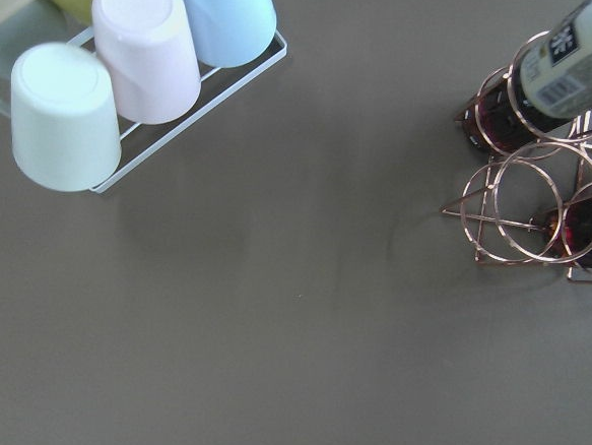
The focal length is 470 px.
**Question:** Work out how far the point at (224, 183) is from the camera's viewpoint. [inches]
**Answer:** The depth is 16.4 inches.

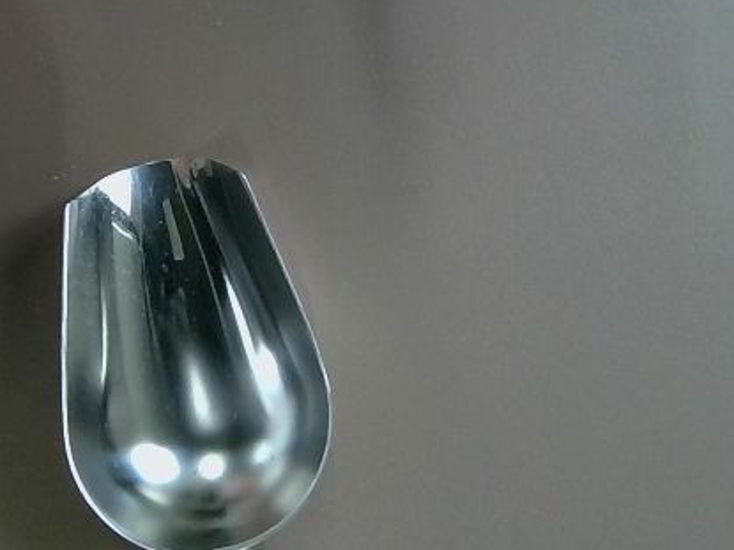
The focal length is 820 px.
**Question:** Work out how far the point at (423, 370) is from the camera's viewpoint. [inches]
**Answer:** The depth is 13.7 inches.

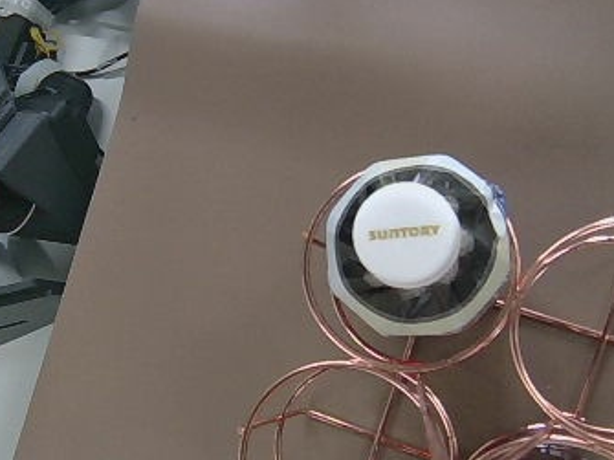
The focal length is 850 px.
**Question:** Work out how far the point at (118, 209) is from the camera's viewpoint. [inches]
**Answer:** The depth is 20.1 inches.

